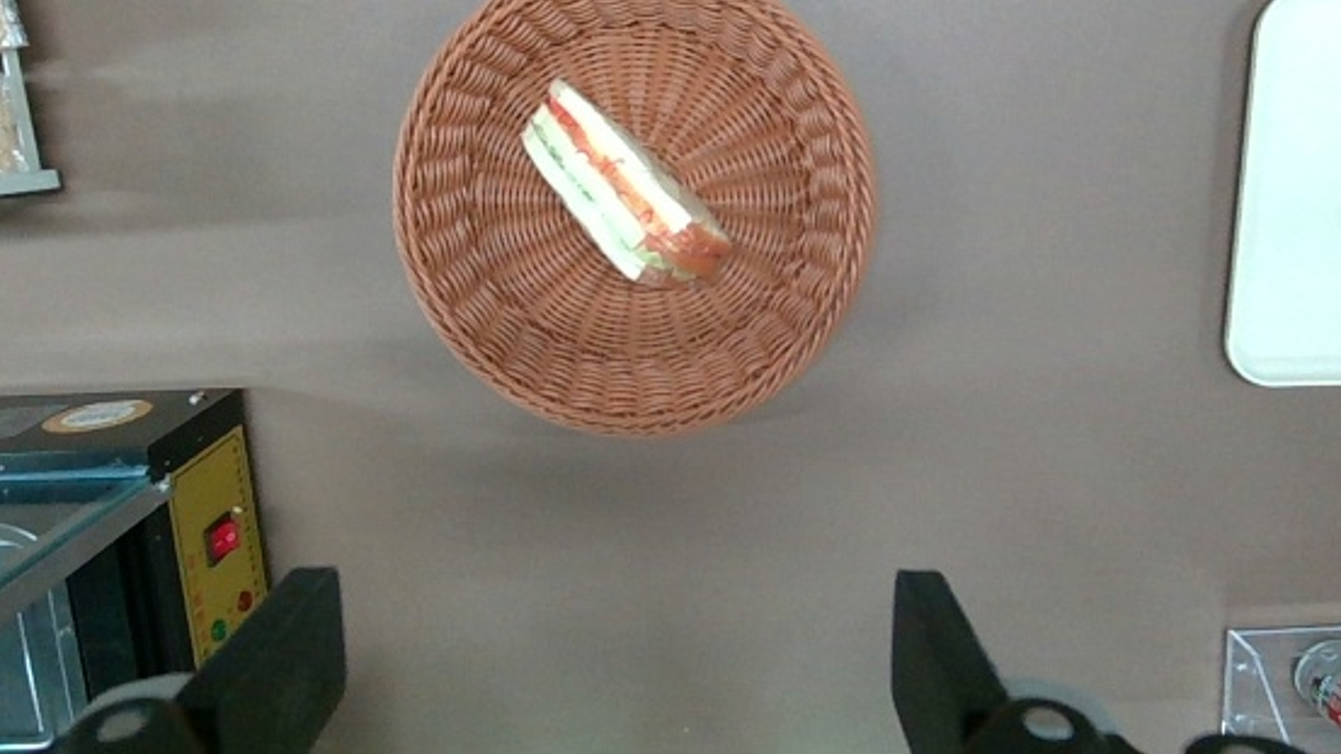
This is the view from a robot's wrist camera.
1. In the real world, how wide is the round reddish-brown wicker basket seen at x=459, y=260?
around 0.293 metres
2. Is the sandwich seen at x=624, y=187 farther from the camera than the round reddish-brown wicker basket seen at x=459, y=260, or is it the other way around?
the round reddish-brown wicker basket
